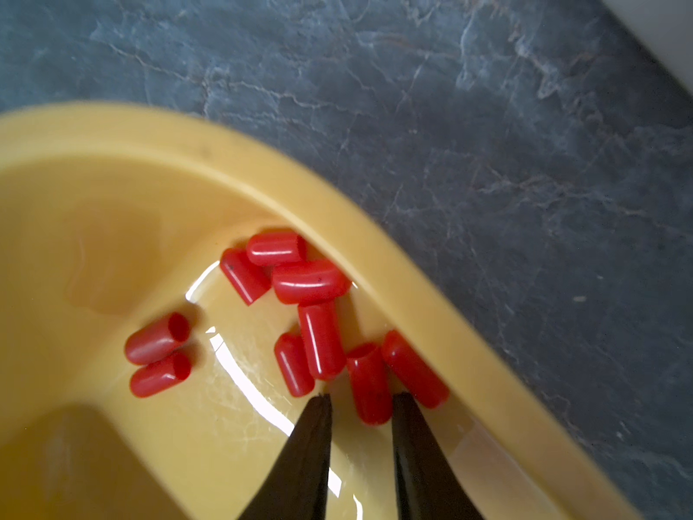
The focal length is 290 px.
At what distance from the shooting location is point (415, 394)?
0.091 metres

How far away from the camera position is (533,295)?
0.093 metres

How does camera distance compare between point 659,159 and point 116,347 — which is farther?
point 116,347

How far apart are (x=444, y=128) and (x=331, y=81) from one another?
40 millimetres

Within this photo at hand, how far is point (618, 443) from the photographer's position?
9.4 cm

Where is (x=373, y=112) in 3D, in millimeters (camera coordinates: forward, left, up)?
(94, -9, 45)

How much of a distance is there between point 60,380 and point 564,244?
0.172 meters

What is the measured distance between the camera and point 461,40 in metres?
0.088

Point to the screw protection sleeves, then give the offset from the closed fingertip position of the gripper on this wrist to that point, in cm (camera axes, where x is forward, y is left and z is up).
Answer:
[307, 281], offset (-0.9, 1.7, 4.2)

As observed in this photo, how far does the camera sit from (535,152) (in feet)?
0.291

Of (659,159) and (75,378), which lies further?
(75,378)

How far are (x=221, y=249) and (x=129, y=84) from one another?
6.4 cm

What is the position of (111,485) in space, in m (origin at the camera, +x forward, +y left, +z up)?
(0.110, 0.083, -0.075)

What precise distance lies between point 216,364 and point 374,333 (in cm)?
5.6

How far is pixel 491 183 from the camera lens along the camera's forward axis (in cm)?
9.1

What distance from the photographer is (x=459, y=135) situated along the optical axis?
91 millimetres

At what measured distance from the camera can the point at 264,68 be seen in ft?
0.319
